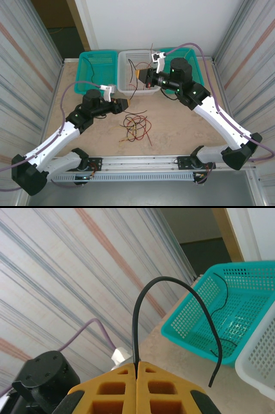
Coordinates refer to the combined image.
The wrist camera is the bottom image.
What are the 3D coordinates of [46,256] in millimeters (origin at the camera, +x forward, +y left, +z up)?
(586, 314, 186)

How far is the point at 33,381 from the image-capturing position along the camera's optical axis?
0.687 ft

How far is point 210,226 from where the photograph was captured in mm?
2394

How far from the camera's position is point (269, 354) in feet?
1.278

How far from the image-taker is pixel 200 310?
2.095 ft

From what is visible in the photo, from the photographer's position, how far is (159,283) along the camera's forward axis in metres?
0.825

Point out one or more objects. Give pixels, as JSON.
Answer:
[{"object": "black cable", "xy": [135, 328]}]

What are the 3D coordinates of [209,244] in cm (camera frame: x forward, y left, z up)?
(262.0, -114.4, 102.5)

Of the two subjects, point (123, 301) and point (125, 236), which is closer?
point (125, 236)

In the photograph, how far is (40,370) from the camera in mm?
222

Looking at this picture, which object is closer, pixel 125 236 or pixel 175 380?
pixel 175 380

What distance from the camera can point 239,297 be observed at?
602 mm

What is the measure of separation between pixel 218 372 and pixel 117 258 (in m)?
0.551

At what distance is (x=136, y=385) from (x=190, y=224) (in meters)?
3.047

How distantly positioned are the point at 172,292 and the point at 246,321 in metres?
0.405

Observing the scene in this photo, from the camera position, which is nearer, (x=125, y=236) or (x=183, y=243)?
(x=125, y=236)

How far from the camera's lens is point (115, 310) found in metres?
0.752

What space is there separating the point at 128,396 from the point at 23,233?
663 mm
